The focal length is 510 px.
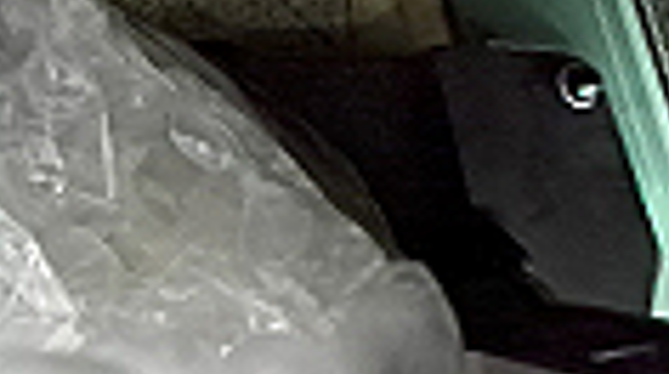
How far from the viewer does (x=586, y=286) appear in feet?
1.852

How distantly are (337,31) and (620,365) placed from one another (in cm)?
70.9

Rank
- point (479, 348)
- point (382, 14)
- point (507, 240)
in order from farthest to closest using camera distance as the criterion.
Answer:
1. point (382, 14)
2. point (507, 240)
3. point (479, 348)

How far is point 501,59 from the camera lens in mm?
595

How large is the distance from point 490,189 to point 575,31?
29.1cm

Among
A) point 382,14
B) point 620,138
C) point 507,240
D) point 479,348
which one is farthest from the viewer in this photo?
point 382,14

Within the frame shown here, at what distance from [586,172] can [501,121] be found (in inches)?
4.67

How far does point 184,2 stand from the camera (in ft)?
2.367

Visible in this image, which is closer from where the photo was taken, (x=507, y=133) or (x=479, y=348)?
(x=479, y=348)

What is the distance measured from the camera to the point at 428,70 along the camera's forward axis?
561 millimetres

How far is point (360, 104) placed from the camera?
1.774 ft

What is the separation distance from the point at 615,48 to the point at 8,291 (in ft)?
2.211

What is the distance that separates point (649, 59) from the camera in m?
0.616

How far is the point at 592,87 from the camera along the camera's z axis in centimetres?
61.9

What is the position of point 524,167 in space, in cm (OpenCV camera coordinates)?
(20.0, -2.1, 56.9)

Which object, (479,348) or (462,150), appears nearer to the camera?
(479,348)

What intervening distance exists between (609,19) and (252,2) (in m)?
0.478

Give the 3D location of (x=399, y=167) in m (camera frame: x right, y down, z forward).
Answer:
(0.065, -0.021, 0.535)

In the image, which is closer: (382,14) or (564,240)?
(564,240)

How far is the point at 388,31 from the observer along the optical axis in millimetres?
862

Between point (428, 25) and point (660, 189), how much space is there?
44.6cm

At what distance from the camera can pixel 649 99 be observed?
61.0 centimetres

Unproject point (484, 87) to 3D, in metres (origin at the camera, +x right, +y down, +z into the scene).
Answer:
(0.161, -0.108, 0.574)
